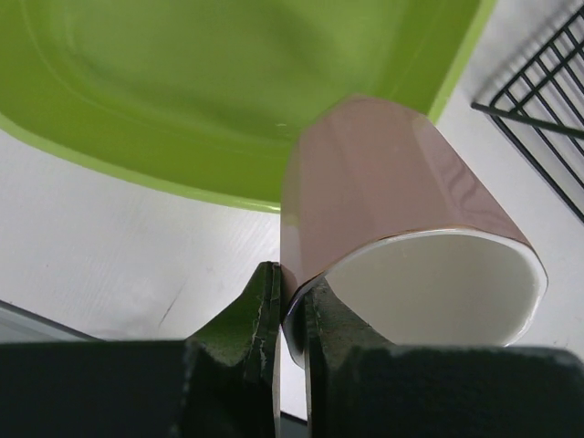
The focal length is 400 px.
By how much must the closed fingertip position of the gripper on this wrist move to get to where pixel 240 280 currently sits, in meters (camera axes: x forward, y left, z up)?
(0.224, 0.049, -0.038)

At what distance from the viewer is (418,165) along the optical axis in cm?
12.7

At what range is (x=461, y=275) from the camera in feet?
0.486

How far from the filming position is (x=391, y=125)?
148 mm

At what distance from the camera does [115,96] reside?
0.965 ft

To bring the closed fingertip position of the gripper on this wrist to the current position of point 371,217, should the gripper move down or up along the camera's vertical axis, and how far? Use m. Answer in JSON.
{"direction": "up", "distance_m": 0.020}

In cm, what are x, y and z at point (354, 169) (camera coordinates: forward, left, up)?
(13.1, -2.1, 1.6)

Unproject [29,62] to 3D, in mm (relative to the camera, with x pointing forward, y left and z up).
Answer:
(253, 167, 100)

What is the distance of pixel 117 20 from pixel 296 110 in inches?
5.50

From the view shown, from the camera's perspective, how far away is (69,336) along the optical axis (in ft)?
1.254

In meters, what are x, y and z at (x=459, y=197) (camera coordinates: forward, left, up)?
(0.117, -0.050, 0.006)

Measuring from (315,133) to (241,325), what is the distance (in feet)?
0.316

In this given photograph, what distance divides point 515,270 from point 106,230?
318 mm

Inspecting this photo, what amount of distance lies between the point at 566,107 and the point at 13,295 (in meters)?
0.512

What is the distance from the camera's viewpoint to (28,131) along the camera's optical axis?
0.224 metres

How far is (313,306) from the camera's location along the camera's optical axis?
0.320 feet

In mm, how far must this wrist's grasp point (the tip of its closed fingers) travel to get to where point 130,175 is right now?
141

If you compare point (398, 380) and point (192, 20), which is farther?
point (192, 20)

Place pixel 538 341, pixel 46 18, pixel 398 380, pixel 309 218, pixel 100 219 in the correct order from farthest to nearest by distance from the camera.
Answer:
pixel 538 341 > pixel 100 219 > pixel 46 18 > pixel 309 218 > pixel 398 380

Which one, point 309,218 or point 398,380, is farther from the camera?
point 309,218

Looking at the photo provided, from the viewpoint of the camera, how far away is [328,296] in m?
0.105

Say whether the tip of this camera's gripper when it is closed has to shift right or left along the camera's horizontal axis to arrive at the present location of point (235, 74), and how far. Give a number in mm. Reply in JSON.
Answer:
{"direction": "left", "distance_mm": 43}

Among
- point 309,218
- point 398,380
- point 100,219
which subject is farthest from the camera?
point 100,219

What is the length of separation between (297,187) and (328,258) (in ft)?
0.137

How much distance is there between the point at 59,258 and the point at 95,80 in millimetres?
161

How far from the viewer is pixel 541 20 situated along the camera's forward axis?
11.64 inches

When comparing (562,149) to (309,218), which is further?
(562,149)
